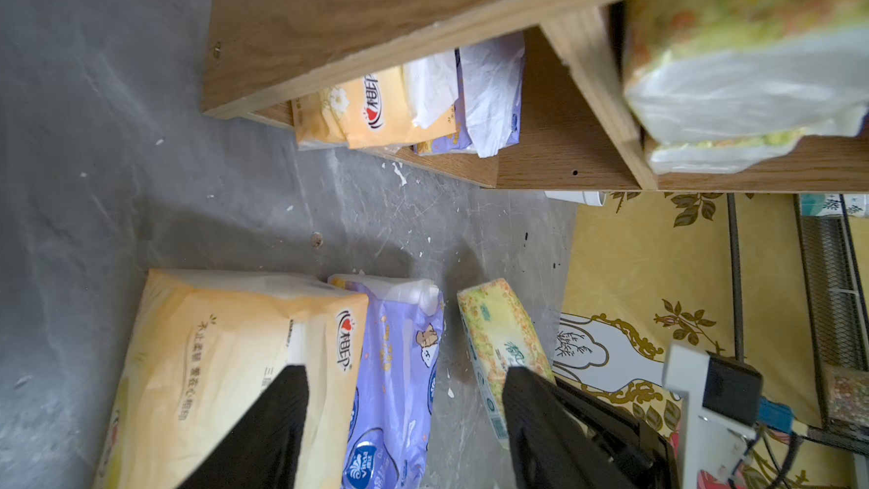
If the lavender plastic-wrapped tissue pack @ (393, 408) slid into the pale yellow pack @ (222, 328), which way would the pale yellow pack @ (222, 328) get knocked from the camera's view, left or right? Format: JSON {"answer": "left"}
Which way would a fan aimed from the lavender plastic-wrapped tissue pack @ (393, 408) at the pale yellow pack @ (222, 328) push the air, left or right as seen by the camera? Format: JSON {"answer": "left"}
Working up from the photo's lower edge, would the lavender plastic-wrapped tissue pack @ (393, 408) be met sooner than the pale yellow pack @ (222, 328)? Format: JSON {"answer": "yes"}
